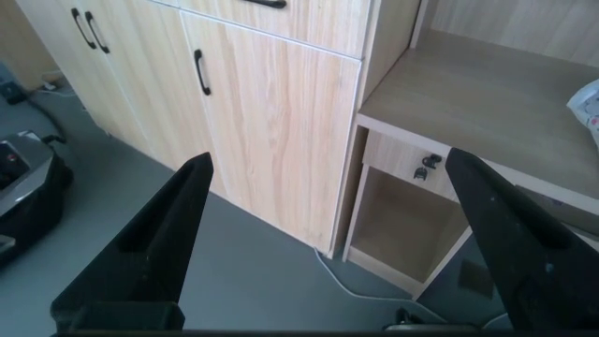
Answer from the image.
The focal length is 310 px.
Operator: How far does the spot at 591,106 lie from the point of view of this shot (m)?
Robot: 0.555m
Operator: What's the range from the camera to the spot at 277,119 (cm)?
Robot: 73.3cm
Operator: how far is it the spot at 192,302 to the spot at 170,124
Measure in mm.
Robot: 610mm
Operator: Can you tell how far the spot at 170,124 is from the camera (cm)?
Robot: 103.0cm
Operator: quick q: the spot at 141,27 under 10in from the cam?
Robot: no
